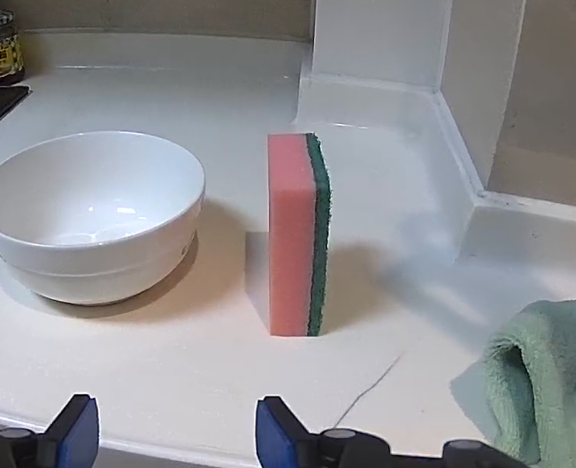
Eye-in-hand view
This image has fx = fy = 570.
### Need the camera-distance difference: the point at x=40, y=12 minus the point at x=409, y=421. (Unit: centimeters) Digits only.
41.2

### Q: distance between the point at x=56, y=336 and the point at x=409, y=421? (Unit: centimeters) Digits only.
22.7

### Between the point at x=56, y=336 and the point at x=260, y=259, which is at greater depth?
point at x=260, y=259

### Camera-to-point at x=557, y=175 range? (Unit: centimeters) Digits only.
41.9

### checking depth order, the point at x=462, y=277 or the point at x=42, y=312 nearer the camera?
point at x=42, y=312

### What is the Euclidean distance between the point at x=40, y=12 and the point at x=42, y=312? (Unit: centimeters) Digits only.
55.9

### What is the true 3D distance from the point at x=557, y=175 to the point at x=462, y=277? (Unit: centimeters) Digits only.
11.1

